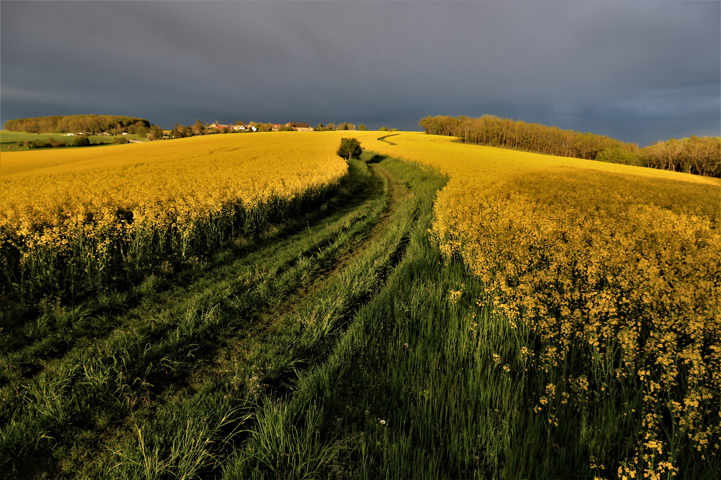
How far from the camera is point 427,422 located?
7.29ft

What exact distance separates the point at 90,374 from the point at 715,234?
31.2 feet

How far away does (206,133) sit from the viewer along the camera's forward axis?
67.7m

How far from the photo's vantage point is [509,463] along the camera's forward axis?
1.85 meters

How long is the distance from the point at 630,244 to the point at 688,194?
11.0 metres

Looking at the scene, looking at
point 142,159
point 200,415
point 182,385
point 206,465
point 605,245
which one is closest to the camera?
point 206,465

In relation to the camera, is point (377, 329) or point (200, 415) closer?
point (200, 415)

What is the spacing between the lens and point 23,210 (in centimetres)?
671

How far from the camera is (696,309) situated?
100 inches

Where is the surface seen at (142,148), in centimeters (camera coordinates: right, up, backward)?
(-2840, 1190, -3422)

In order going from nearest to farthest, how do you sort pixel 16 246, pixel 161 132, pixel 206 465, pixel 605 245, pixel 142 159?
pixel 206 465
pixel 605 245
pixel 16 246
pixel 142 159
pixel 161 132

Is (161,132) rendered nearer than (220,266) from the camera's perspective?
No

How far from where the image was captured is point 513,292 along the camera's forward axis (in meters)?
3.23

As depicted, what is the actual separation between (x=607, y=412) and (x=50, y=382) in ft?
18.8

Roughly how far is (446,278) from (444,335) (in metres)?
1.61

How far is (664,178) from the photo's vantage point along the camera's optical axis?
59.8 ft

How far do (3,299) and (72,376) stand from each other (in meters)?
3.22

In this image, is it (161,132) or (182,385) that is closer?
(182,385)

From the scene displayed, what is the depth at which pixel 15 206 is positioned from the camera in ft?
23.3

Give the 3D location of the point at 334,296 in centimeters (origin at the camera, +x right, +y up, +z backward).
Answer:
(-48, -104, -482)

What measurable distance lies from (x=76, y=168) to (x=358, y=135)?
181 feet

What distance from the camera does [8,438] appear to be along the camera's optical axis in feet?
7.77

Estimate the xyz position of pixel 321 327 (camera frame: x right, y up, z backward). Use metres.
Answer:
(-0.59, -1.31, -3.93)
